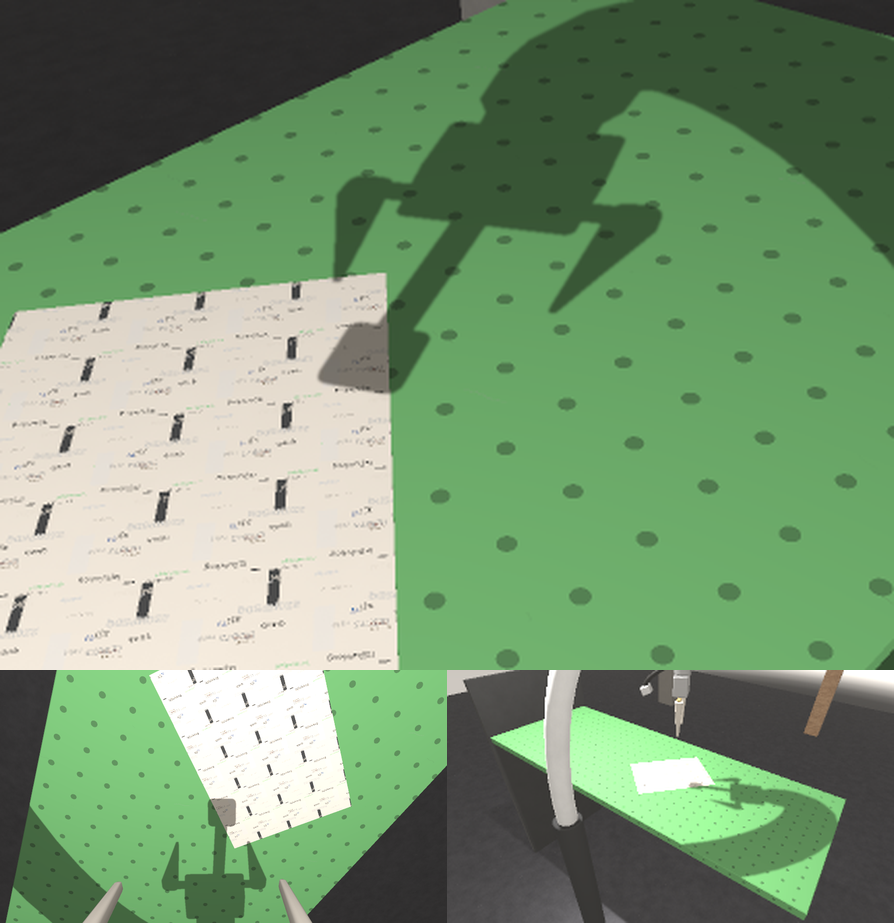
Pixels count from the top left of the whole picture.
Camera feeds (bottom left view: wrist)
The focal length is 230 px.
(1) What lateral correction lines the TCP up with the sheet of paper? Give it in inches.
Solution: 2.8 inches to the right to line up with the sheet of paper.
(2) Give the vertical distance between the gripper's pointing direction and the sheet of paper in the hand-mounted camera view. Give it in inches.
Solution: 1.6 inches up.
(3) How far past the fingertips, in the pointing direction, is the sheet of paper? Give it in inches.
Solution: 9.0 inches in the pointing direction.
